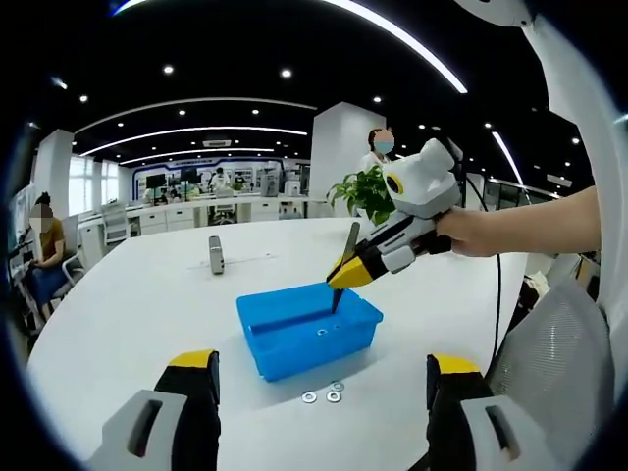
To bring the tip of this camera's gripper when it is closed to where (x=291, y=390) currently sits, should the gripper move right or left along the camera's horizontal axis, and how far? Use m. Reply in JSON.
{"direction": "left", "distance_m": 0.040}

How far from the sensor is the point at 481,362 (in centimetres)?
20.8

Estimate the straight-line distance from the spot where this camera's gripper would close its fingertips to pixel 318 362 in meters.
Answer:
0.13

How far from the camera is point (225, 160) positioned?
440.5 cm

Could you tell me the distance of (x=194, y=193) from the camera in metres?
4.24

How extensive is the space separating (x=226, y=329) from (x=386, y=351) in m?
0.24

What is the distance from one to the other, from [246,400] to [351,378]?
123 mm

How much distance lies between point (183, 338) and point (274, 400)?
170mm

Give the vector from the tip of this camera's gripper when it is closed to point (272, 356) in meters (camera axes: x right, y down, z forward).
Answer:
(-0.056, 0.043, 0.066)

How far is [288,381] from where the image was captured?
0.663 feet

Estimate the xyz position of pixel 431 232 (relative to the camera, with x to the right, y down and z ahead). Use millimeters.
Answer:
(108, -22, 190)

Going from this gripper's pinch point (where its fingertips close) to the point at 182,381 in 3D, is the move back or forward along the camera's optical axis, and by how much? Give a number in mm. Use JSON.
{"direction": "back", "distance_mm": 56}

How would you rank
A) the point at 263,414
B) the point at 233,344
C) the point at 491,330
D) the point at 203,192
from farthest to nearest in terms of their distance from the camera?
the point at 203,192
the point at 491,330
the point at 233,344
the point at 263,414

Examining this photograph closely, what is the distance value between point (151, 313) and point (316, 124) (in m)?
3.89

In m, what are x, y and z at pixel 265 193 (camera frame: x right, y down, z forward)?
(-0.969, -0.978, 3.160)

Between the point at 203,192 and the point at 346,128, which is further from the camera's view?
the point at 203,192

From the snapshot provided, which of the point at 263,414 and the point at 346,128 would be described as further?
the point at 346,128

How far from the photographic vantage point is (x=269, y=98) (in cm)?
264.3

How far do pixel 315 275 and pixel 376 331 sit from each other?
224 millimetres

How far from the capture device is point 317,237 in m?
0.82

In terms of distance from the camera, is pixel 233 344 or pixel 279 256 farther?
pixel 279 256

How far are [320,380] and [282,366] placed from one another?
5.0 cm

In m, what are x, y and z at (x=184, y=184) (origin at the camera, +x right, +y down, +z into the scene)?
(-3.504, -1.728, 4.088)

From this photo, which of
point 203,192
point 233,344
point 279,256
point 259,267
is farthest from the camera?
point 203,192

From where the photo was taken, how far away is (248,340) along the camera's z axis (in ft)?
0.64

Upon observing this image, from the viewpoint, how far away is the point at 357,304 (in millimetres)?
294

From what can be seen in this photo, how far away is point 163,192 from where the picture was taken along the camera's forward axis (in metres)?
3.77
